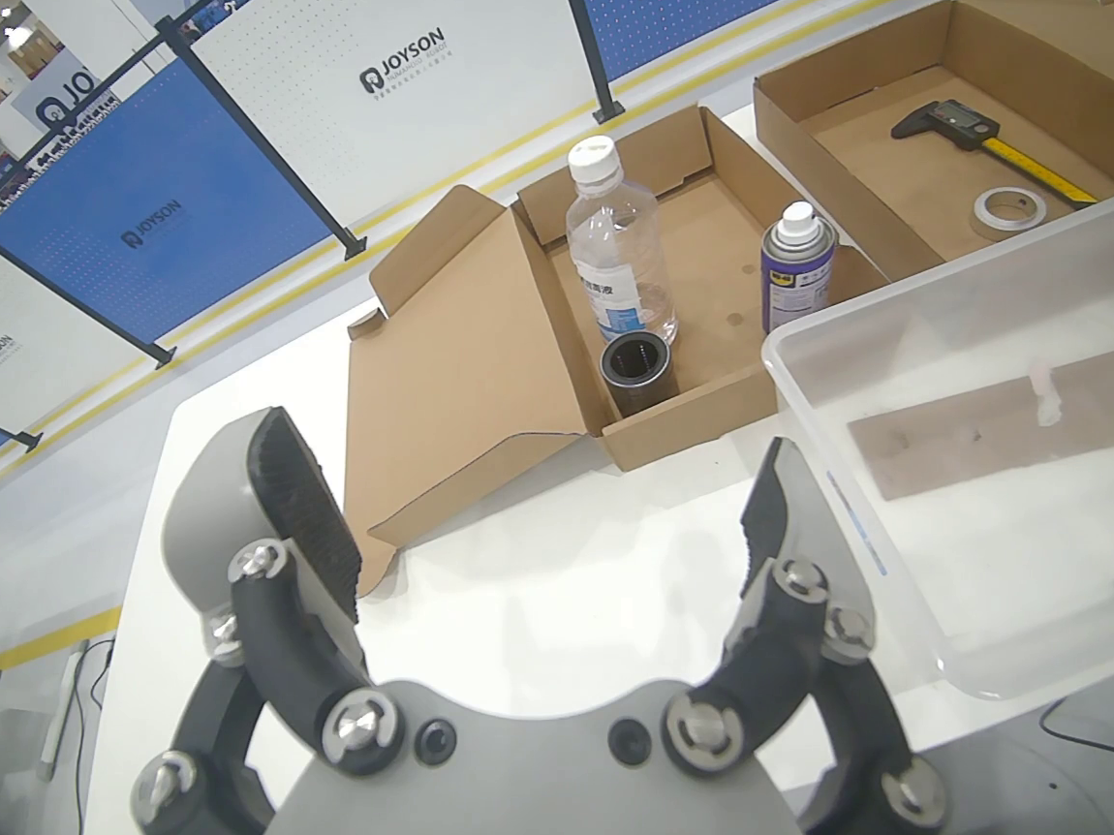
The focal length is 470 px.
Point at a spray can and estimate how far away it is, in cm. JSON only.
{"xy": [794, 264], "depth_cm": 29.2}
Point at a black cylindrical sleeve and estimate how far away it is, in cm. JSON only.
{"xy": [636, 372], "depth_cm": 34.8}
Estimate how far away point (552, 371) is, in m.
0.36
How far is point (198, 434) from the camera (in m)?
0.65
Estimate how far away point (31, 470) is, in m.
3.04
